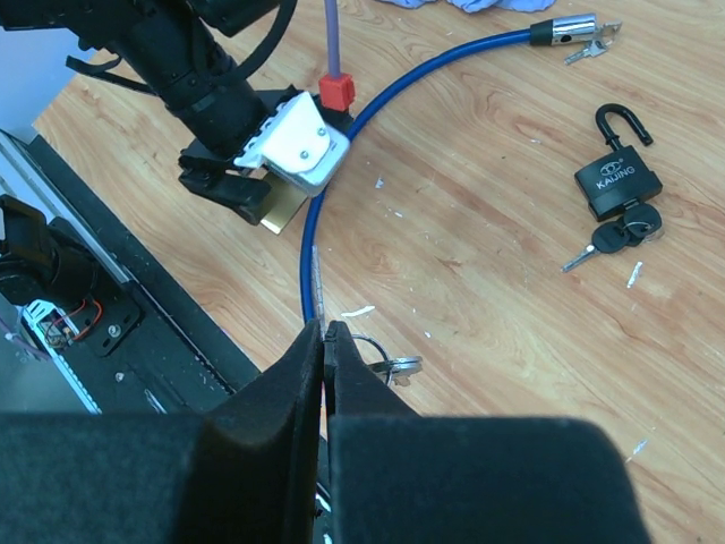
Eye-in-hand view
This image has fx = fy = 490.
camera-nearest of the surface at (x=701, y=357) and the surface at (x=510, y=104) - the surface at (x=701, y=357)
the surface at (x=65, y=147) observed depth - 25.4 inches
measured depth of the surface at (x=138, y=34) - 11.3 inches
the surface at (x=713, y=64) range from camera - 18.1 inches
measured depth of the surface at (x=681, y=337) - 16.0 inches
the surface at (x=683, y=418) range from camera - 15.4 inches
